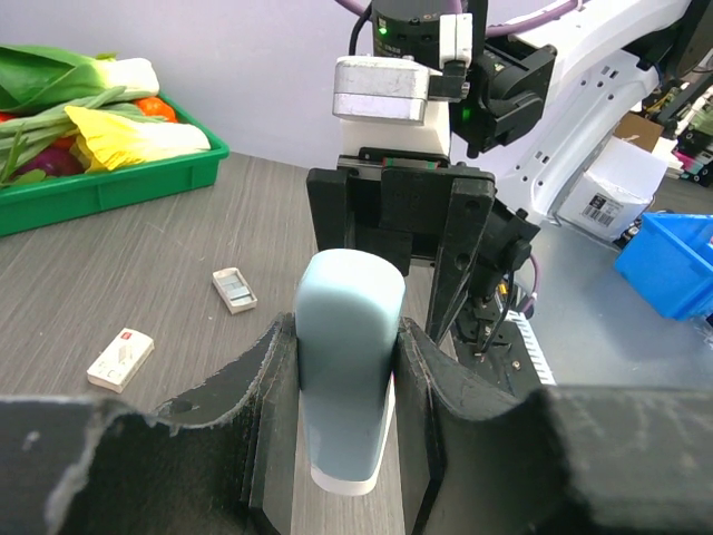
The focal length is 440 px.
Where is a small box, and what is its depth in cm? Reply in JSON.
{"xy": [231, 284], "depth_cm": 50.4}
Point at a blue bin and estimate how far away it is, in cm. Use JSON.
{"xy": [666, 262], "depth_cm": 70.1}
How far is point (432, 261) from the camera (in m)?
0.299
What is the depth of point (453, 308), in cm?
27.5
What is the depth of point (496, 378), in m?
0.517
